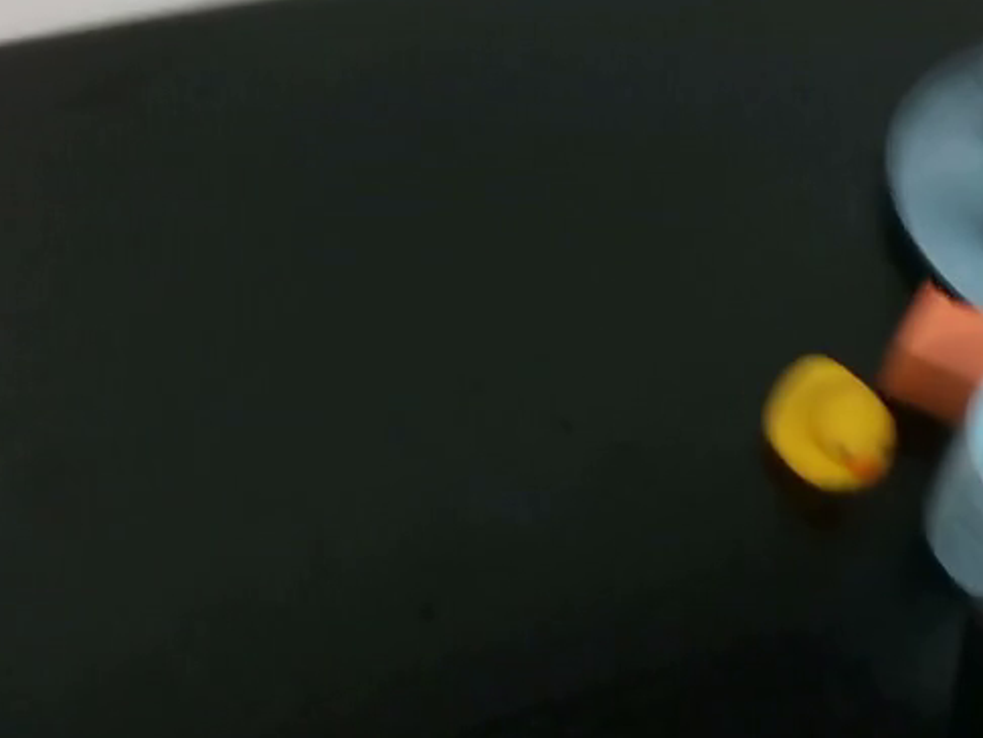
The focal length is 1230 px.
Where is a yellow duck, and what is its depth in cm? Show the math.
Position in the image: (832, 431)
Endpoints: (789, 467), (867, 388)
Apparent span = sqrt((867 - 789)^2 + (467 - 388)^2) = 111 px
Actual span ≈ 4.6 cm
Depth = focal length * actual span / apparent span = 1230 * 4.6 / 111 = 51.0 cm
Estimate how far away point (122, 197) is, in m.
0.558
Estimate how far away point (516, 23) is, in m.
0.647
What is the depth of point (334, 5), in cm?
64.1
